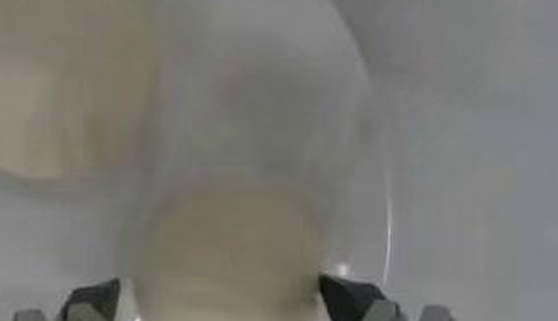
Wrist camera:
estimated depth of pixel <21, 175>	201 mm.
pixel <472, 180> vs pixel <182, 111> farther	Pixel <472, 180>.
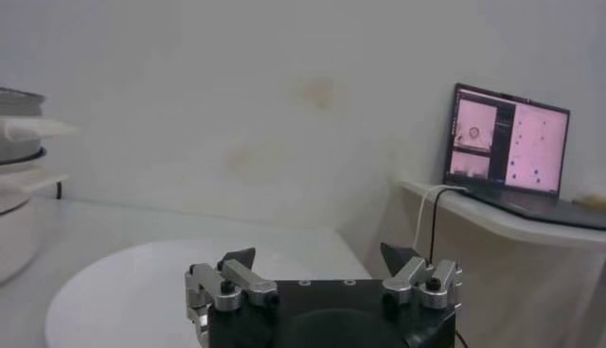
estimated depth of the laptop screen near <510, 139>	795 mm.
pixel <376, 41> vs pixel <508, 231> farther	Pixel <376, 41>.
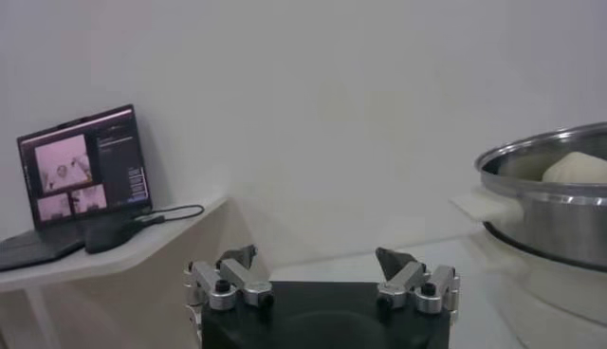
estimated depth of the laptop near <86, 174>	785 mm.
pixel <584, 303> vs pixel <122, 294> farther	Pixel <122, 294>.
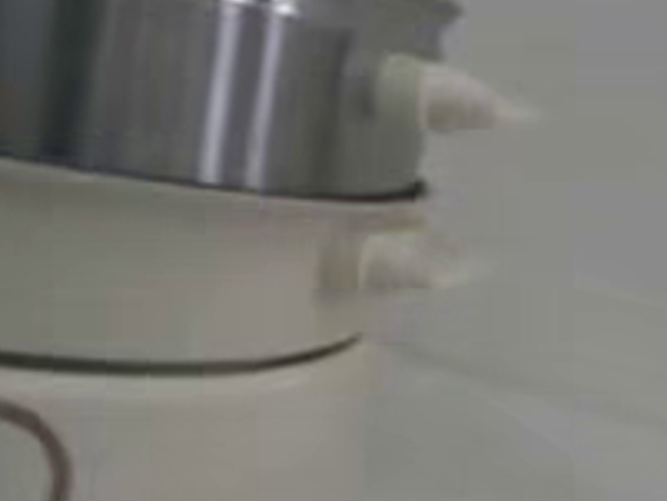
estimated depth of pixel <4, 174>	325 mm.
pixel <340, 303> vs pixel <648, 386> farther	Pixel <648, 386>.
